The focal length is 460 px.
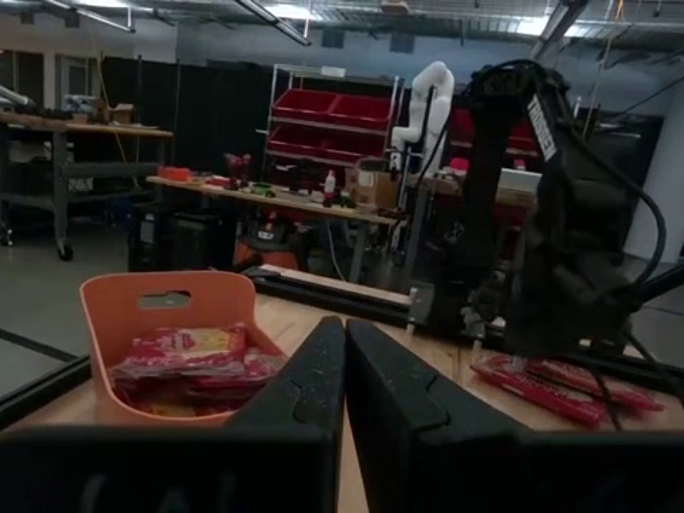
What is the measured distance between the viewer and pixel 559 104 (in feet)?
1.927

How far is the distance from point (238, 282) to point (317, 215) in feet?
8.034

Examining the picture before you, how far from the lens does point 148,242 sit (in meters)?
3.025

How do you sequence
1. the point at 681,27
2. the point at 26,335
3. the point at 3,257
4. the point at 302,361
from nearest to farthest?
1. the point at 302,361
2. the point at 26,335
3. the point at 3,257
4. the point at 681,27

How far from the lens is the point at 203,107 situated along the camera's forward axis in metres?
4.441

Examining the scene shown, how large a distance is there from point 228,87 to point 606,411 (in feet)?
14.688

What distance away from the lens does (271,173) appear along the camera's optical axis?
11.386 ft

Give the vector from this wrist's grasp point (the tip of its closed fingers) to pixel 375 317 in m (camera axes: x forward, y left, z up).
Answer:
(0.692, -0.054, -0.084)

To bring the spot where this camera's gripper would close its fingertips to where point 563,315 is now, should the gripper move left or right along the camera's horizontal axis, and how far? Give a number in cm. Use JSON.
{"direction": "right", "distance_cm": 23.1}

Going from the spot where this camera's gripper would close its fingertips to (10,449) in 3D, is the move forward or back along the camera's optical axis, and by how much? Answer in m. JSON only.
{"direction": "back", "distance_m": 0.078}

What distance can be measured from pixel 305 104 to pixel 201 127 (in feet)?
4.364

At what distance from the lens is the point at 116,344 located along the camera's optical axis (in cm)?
46.4

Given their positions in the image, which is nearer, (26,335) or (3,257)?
(26,335)

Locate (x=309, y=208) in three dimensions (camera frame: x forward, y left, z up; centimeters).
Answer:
(289.0, 20.6, 29.8)

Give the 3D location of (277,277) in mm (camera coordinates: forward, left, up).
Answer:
(896, 128, -40)

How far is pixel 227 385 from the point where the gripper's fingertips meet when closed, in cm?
31.5

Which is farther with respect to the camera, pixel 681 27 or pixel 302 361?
pixel 681 27

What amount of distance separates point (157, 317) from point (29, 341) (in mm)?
2014

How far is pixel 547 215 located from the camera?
20.60 inches

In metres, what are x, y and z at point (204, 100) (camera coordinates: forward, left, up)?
(4.442, 1.355, 1.533)

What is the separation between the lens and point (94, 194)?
11.514 feet

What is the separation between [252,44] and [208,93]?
860 mm

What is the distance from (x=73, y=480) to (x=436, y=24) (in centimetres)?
540.7

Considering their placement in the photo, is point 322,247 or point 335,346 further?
point 322,247

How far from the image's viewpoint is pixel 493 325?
77.7 cm

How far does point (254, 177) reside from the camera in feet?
11.711

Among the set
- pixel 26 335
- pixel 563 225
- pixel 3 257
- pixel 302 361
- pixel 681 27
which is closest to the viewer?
pixel 302 361
